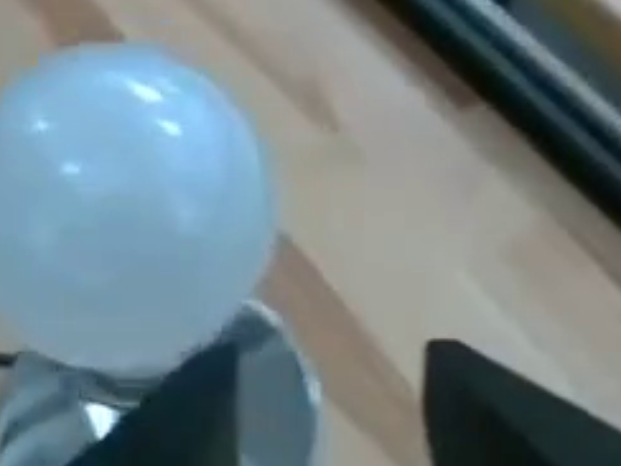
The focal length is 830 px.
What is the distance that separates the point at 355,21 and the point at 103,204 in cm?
25.8

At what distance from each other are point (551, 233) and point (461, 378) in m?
0.229

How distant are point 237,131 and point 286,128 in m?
0.190

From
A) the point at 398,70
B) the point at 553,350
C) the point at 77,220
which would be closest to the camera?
the point at 77,220

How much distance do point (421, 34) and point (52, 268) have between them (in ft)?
0.858

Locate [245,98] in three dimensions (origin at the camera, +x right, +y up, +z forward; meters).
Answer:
(-0.027, 0.055, 0.336)

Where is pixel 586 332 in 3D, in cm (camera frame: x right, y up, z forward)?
(9.5, -3.4, 28.9)

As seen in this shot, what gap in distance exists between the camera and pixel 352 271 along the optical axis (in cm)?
29.6

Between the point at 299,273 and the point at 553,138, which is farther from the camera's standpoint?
the point at 553,138

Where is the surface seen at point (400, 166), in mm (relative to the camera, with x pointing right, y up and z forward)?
(34, 26, 322)

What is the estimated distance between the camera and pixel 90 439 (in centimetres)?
23.7

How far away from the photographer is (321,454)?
25.9 centimetres

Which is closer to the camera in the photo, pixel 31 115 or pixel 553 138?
pixel 31 115

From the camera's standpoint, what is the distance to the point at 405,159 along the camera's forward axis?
0.324 m

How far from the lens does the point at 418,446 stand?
10.38 inches

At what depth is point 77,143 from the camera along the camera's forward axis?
127 millimetres

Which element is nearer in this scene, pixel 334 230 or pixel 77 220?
pixel 77 220

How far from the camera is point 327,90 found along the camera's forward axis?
34.1 cm

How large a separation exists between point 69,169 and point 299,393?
151 mm

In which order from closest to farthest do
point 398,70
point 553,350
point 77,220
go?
point 77,220
point 553,350
point 398,70

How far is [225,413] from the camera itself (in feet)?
0.274

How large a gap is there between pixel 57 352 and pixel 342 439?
14.6 centimetres

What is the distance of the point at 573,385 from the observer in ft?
0.913
